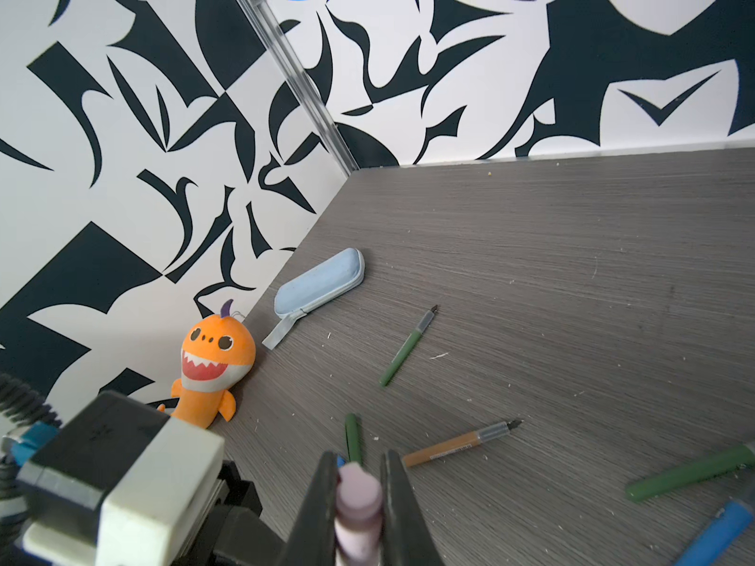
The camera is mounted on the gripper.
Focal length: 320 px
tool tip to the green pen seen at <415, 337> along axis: 0.28 metres
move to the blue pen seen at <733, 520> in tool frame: right 0.24 metres, then down 0.13 metres, then forward 0.06 metres
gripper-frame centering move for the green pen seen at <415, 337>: right 0.07 metres, then down 0.15 metres
